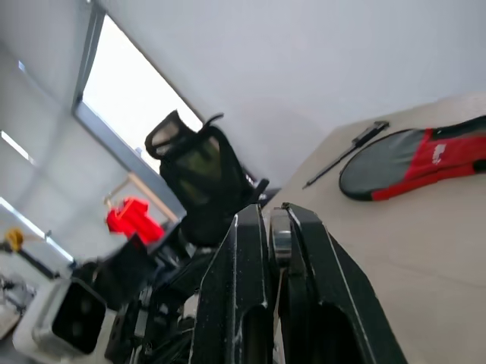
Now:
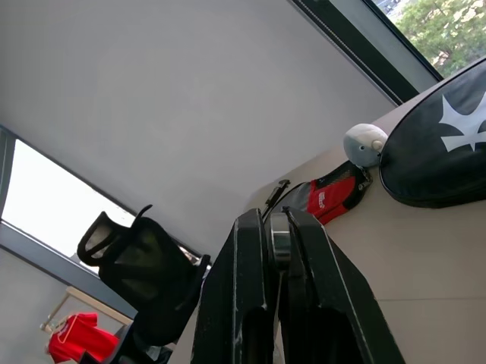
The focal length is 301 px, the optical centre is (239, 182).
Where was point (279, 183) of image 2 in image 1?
[374, 124]
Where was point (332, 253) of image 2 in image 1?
on the gripper
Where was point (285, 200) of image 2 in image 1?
[379, 144]
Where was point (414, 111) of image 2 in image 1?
out of view
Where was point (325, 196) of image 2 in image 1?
[445, 150]
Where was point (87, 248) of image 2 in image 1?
[154, 141]
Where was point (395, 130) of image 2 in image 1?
out of view
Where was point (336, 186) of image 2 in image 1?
[465, 142]
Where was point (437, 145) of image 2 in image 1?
out of view
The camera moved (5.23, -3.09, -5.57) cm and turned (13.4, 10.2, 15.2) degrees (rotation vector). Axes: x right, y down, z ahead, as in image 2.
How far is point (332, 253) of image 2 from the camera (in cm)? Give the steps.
Match in image 1: it moves with the camera, so can't triangulate
Estimated depth ≈ 7.0 cm
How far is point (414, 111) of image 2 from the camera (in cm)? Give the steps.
Match in image 1: out of view, so can't triangulate
Estimated depth ≈ 45.0 cm
